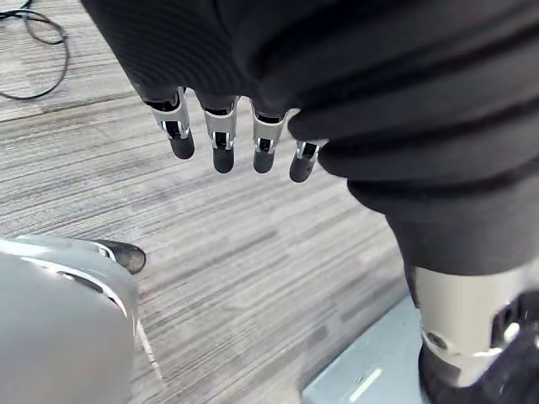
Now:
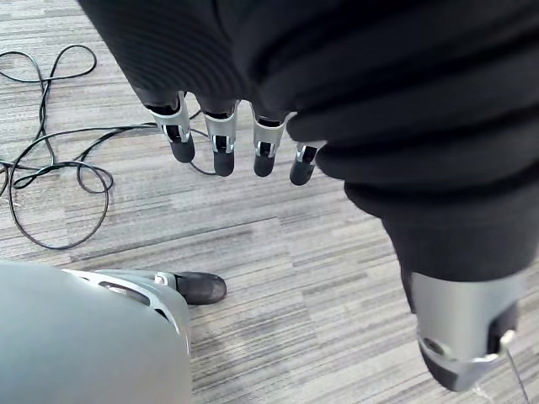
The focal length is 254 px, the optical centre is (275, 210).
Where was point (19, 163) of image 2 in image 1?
out of view
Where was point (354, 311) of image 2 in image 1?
hidden
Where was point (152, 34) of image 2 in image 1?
on the gripper
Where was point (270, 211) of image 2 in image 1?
hidden
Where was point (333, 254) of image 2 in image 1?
hidden
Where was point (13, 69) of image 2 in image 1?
out of view
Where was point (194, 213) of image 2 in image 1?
hidden
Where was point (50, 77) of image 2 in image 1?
out of view
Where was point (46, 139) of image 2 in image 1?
out of view
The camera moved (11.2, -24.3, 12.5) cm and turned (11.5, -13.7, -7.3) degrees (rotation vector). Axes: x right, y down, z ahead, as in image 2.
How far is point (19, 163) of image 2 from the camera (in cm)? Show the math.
In image 1: out of view, so can't triangulate
Estimated depth ≈ 57.7 cm
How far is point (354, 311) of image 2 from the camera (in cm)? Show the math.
In image 1: hidden, so can't triangulate
Estimated depth ≈ 61.3 cm
